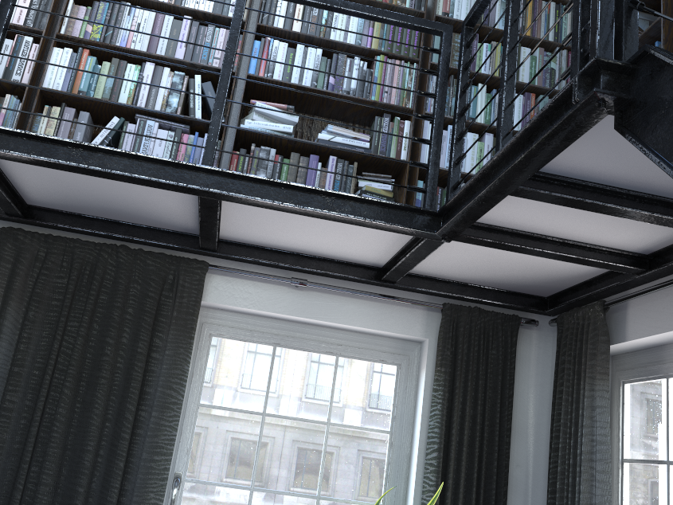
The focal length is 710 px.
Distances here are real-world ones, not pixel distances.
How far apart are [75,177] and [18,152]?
0.38m

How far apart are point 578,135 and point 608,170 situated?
404 mm

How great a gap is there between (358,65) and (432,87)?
0.39 meters

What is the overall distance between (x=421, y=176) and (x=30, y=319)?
1.95 meters

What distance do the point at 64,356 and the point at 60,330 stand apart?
4.6 inches

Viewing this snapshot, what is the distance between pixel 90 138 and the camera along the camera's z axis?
3.34 m

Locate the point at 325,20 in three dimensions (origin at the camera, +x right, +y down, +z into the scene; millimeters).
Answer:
(-57, -1186, 3581)

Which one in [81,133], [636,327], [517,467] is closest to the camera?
[636,327]

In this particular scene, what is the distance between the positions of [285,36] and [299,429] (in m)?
1.96

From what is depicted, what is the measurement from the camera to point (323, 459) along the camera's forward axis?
342 cm

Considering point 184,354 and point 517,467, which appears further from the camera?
point 517,467

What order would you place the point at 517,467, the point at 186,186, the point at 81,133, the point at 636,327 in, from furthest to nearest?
the point at 517,467
the point at 81,133
the point at 636,327
the point at 186,186

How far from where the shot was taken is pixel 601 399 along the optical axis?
2946 millimetres

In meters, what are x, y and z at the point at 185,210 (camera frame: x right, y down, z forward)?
(-0.65, -0.18, 3.04)

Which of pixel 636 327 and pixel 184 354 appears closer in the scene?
pixel 636 327

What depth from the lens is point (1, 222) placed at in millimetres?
3305

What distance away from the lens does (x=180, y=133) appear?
330 centimetres

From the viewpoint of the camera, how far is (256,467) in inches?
132

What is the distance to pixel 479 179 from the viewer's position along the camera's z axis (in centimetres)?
230

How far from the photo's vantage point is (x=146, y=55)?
132 inches

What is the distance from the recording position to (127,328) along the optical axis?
10.5ft

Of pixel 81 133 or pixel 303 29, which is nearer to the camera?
pixel 81 133

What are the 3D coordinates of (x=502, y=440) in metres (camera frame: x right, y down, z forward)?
(0.79, 0.89, 3.34)
